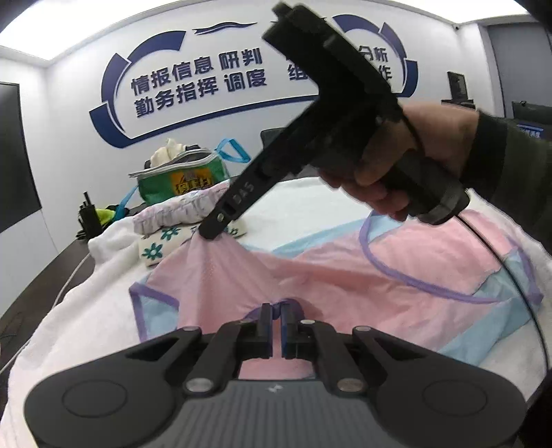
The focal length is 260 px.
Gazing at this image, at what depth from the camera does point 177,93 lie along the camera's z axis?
2.14 meters

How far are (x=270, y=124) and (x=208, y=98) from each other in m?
0.72

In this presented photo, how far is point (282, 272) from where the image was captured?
0.921ft

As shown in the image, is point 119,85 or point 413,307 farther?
point 119,85

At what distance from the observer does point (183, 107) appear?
2.22m

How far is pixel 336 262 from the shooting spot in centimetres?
29.8

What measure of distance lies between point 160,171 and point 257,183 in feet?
2.13

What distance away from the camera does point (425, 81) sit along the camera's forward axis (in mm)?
2532

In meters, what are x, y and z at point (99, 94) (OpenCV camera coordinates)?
(-1.886, -1.665, 1.876)

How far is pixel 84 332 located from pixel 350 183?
35.7 centimetres

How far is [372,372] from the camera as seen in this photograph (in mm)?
72

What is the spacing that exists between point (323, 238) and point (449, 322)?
22.6 cm

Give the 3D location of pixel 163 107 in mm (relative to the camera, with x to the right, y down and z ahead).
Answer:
(-1150, -1464, 2164)

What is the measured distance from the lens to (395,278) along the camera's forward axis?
24.1 centimetres

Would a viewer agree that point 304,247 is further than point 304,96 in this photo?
No

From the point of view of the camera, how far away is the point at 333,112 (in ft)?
0.39

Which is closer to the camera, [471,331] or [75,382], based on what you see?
[75,382]

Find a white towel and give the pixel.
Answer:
(86, 310)
